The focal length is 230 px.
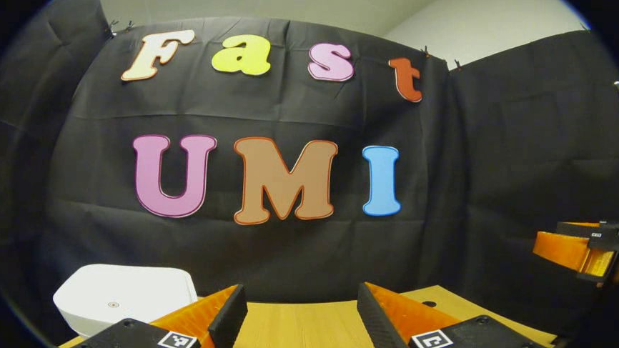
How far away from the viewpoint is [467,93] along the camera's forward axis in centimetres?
72.2

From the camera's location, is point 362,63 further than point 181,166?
Yes

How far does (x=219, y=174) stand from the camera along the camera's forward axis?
56.7cm

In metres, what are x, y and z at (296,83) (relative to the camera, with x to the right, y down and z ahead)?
(-0.039, -0.313, 0.643)

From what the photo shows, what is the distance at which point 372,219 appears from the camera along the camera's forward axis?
64.0cm

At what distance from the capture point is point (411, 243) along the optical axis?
653 millimetres

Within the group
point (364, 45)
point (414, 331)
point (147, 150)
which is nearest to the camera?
point (414, 331)

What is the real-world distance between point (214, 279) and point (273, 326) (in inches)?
9.04

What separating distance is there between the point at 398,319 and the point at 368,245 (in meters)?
0.59

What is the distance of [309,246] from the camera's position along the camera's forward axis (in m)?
0.60

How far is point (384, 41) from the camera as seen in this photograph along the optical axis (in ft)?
2.42

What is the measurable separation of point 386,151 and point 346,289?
0.50m

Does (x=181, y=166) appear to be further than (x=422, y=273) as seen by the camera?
No

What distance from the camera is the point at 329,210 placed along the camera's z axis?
61.6 cm

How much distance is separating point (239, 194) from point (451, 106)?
2.853 feet

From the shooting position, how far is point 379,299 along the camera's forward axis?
0.348 feet

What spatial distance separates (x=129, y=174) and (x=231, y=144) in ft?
1.10

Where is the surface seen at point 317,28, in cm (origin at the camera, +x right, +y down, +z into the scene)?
(3.1, -61.5, 68.3)

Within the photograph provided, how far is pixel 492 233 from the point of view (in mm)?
557

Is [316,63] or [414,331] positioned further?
[316,63]

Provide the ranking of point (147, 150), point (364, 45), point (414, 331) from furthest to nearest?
point (364, 45), point (147, 150), point (414, 331)

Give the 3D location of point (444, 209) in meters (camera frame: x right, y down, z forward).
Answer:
(0.470, 0.136, 0.680)

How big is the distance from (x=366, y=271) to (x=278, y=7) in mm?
2233
